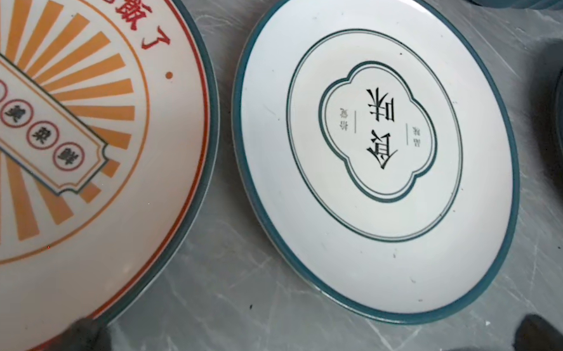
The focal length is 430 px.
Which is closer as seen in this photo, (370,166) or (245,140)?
(245,140)

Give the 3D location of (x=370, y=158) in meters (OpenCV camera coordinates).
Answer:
(0.050, -0.010, 0.237)

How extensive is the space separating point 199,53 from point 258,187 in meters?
0.07

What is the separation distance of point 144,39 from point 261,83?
5.8cm

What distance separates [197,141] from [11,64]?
8.1 cm

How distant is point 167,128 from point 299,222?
0.07 m

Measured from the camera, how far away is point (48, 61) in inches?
7.28

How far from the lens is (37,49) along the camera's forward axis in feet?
0.60

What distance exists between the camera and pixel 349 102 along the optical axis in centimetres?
24.0

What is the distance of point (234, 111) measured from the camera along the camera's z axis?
197 millimetres

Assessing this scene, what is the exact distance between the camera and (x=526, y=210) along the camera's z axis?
28.0 cm

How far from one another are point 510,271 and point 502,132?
80 millimetres

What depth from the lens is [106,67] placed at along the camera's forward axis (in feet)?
0.63

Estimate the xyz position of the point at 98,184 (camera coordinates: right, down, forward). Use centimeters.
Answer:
(-7.4, 0.2, 18.4)

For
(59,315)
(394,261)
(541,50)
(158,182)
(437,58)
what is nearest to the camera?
(59,315)

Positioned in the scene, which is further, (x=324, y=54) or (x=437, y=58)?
(x=437, y=58)

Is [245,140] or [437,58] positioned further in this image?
[437,58]

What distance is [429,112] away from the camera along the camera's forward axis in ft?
0.85

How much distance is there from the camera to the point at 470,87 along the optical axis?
0.877ft

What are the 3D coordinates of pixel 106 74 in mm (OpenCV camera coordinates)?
(-78, -43, 192)

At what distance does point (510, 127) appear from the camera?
0.866 feet

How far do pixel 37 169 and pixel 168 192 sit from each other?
5.0cm

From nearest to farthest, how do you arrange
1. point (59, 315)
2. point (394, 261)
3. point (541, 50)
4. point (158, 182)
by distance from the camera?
point (59, 315)
point (158, 182)
point (394, 261)
point (541, 50)
